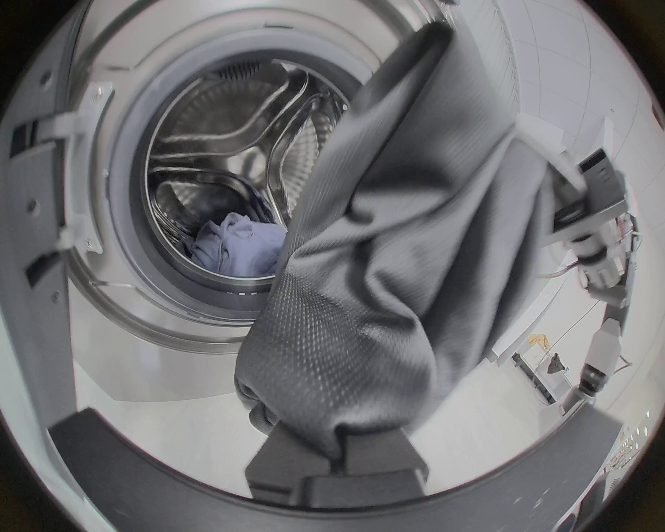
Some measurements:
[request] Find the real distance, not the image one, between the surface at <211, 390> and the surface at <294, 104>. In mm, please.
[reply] It's about 662mm.
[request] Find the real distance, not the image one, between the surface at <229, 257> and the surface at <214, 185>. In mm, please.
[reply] It's about 186mm.
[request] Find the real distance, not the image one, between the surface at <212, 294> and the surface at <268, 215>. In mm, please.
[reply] It's about 303mm.
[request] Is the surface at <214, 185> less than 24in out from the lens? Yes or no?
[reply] yes
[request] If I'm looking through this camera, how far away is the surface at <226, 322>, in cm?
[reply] Roughly 21.0cm.
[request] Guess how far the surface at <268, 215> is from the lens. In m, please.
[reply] Roughly 0.461m from the viewpoint.
